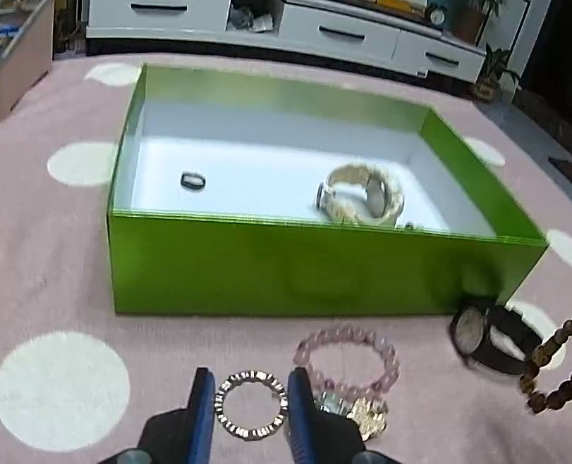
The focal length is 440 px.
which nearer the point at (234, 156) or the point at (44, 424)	point at (44, 424)
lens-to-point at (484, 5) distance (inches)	83.9
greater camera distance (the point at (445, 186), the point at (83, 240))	point at (445, 186)
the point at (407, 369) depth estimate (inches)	9.7
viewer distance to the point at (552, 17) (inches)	90.1
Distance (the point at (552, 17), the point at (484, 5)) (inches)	26.7
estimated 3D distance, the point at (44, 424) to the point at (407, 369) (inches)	8.0
